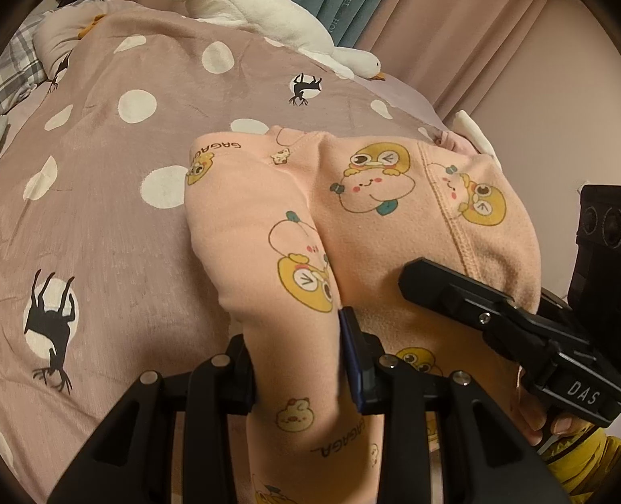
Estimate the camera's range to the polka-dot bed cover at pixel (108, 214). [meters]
I'd estimate 0.172m.

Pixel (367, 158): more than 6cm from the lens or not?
Yes.

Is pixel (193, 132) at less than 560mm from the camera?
Yes.

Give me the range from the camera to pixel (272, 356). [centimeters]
About 8.0cm.

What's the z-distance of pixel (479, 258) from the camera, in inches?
4.2in from the camera.

